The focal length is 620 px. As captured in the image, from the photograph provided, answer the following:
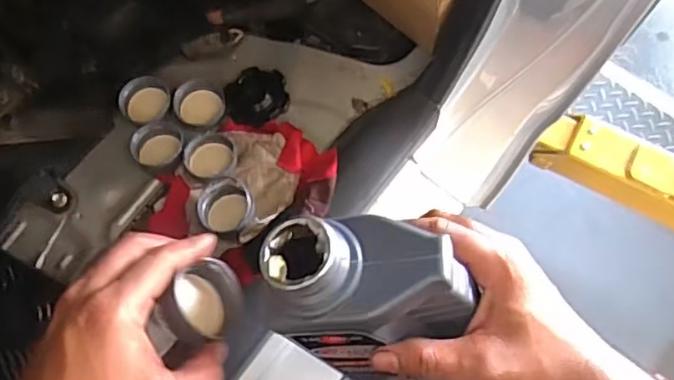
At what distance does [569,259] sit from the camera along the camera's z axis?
4.690 feet

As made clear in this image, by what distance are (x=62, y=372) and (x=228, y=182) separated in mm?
283

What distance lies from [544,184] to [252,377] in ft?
3.424

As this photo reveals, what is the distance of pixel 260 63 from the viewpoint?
64.6cm

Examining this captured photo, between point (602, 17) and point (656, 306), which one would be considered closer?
point (602, 17)

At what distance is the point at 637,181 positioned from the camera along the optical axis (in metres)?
1.269

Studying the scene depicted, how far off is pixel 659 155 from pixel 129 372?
120.9 centimetres

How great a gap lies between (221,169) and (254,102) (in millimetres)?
80

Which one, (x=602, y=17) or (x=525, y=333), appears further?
(x=602, y=17)

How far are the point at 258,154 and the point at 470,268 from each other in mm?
281

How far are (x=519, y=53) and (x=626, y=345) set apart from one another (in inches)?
42.89

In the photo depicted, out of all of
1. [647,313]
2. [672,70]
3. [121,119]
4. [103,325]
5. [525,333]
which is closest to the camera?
[103,325]

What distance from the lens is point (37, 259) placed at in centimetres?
57.0

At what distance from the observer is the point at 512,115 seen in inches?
24.03

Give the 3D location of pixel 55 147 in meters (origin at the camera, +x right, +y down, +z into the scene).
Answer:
(-0.278, -0.042, 0.590)

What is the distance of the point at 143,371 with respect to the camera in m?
0.306

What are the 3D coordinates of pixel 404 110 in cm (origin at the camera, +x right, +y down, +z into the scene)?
(6.2, -7.3, 57.4)

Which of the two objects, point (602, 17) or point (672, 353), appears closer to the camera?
point (602, 17)

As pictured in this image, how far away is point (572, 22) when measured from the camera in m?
0.548

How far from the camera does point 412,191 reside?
0.608 meters

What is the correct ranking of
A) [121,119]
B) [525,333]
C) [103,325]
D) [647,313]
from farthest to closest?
[647,313] → [121,119] → [525,333] → [103,325]

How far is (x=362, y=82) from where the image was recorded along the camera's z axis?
2.068ft

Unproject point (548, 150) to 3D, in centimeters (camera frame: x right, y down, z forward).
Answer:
(43.3, -8.1, 131.1)
